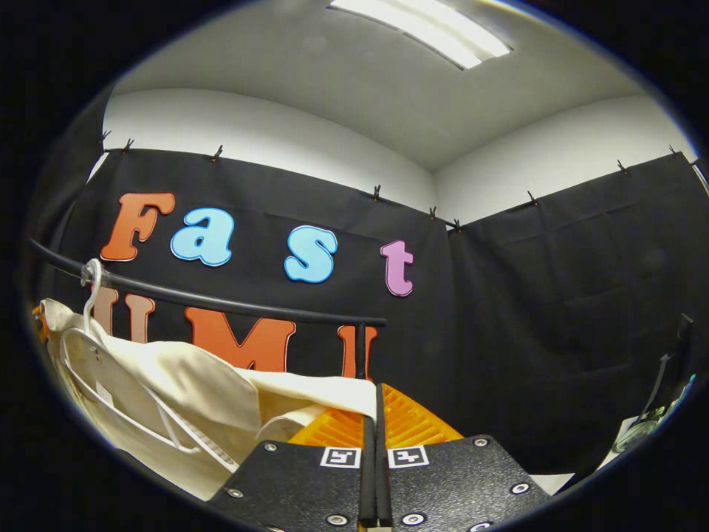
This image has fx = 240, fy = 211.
the short upright post located at x=360, y=348 depth - 40.3 centimeters
the rail located at x=227, y=303 depth (from camera) - 25.8 centimeters
pixel x=180, y=231 depth value - 67.5 centimeters
dist the short upright post located at x=360, y=348 to the rail located at x=227, y=303 - 25.1 centimeters
pixel x=315, y=182 camera range - 105.5 centimeters
